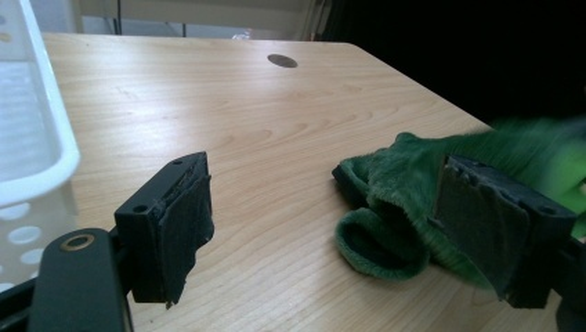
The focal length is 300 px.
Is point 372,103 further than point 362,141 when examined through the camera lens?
Yes

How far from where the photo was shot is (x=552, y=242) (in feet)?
0.204

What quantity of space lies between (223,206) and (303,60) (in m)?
0.357

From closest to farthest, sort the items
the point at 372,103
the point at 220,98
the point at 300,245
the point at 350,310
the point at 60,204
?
the point at 60,204
the point at 350,310
the point at 300,245
the point at 220,98
the point at 372,103

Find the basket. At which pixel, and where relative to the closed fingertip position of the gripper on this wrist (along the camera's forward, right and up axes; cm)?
(43, 154), offset (9.8, -18.6, 1.0)

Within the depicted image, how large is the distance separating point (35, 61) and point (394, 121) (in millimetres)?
374

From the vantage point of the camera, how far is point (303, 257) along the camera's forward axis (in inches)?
7.94

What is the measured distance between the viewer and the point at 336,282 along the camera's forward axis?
19.3cm

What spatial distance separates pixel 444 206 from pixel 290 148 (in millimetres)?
210

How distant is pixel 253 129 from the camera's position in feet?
1.000

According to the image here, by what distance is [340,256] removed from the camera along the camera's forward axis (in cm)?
21.1

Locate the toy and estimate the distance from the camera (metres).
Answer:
(390,208), 0.214 metres

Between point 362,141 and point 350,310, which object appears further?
point 362,141

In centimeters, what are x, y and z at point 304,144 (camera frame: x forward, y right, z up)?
(30.7, 1.2, 2.2)

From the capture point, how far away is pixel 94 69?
0.312 metres

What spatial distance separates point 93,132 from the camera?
24.0 centimetres

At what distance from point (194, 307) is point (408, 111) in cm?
40.1

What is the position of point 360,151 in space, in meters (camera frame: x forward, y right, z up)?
(0.326, 0.072, 0.016)

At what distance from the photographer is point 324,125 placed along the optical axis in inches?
13.70
